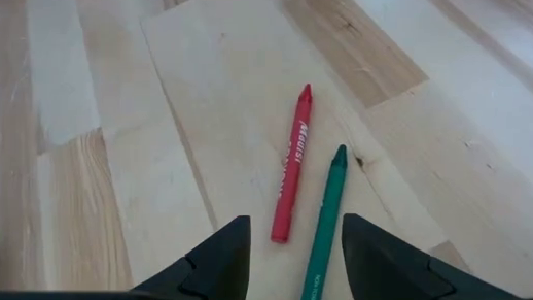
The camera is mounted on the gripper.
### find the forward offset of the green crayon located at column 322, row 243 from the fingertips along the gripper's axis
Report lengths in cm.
2.6 cm or so.

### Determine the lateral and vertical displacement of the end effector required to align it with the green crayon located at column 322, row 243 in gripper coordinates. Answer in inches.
To center the green crayon located at column 322, row 243 on the tool axis, the gripper moves 0.5 in right and 0.8 in down.

